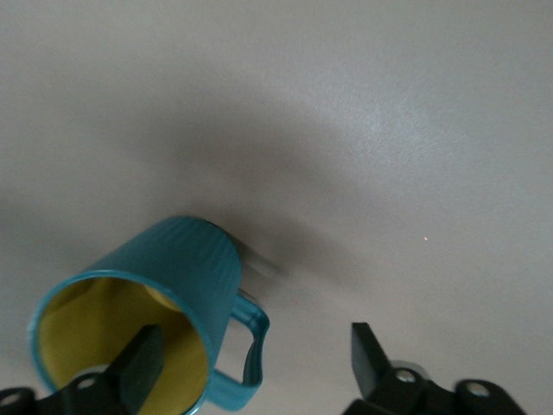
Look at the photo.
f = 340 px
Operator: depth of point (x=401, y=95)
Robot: 192 mm
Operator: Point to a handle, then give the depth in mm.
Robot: (x=250, y=360), 205 mm
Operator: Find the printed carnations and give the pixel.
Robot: This photo doesn't show any printed carnations.
